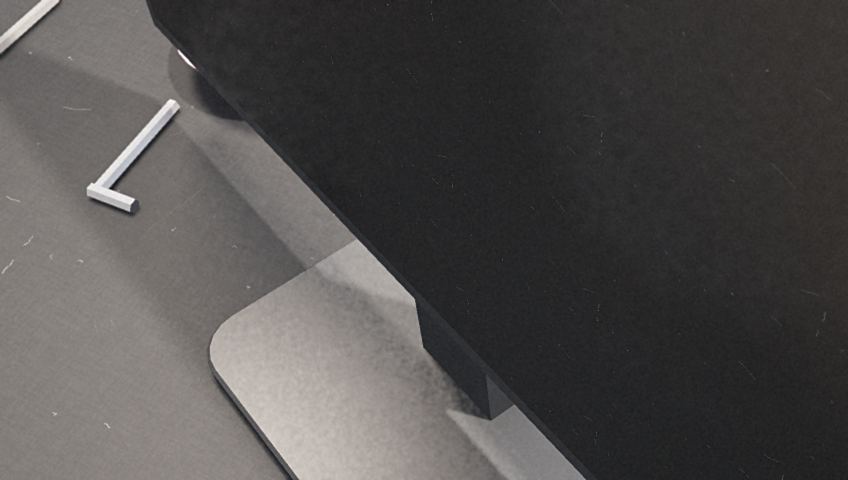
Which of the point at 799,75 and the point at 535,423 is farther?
the point at 535,423

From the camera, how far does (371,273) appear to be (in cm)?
64.4

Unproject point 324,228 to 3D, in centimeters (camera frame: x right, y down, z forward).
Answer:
(-5.5, -0.6, 68.1)

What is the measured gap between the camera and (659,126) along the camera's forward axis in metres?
0.298

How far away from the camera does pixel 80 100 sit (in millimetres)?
769

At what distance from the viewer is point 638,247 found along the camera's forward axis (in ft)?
1.118

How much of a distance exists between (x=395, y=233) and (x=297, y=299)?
0.136 metres

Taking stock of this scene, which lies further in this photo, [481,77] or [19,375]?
[19,375]

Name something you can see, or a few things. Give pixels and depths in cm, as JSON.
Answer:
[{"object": "hex key", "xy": [128, 159], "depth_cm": 72.3}]

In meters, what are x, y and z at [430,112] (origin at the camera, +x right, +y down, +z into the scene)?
(0.002, -0.043, 0.415)

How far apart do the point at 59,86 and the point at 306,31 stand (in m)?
0.355

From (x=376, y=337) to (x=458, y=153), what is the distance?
22.2 cm

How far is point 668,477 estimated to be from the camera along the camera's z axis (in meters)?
0.409

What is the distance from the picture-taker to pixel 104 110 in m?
0.761

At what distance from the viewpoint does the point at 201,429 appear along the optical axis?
60.5cm

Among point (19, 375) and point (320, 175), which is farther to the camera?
point (19, 375)

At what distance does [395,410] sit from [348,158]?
13.8cm

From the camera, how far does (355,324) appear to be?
62.4 cm
